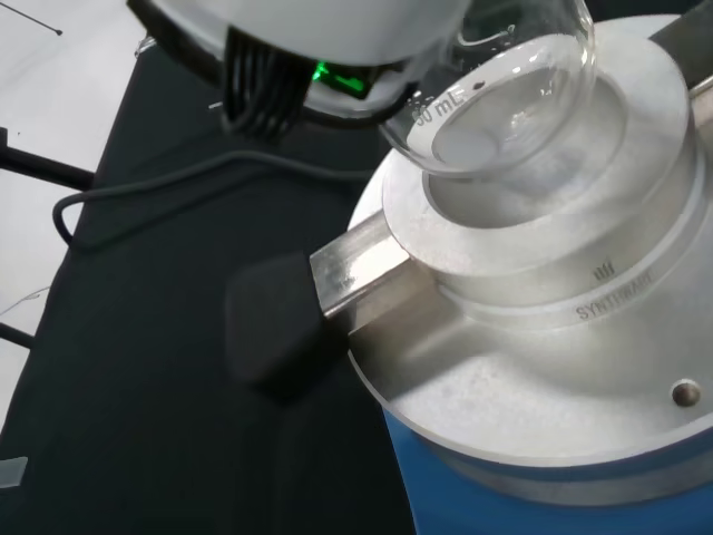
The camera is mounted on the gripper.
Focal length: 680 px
Let me check the distance from the black knob seen at x=279, y=324 to the point at x=490, y=171. Measure in centimeters. Spell it out.
seven centimetres

What distance separates the point at x=197, y=149 from the camera? Measure in centimeters. Spell it out.
fifty centimetres

Estimate how far the point at x=125, y=130 lies from the point at x=197, y=149 in the physical scene. Measure in centimeters. Spell it out.
twelve centimetres

what is distance of the black knob seen at x=279, y=324 to the camera
Measure in centimeters. Spell it out.
nineteen centimetres

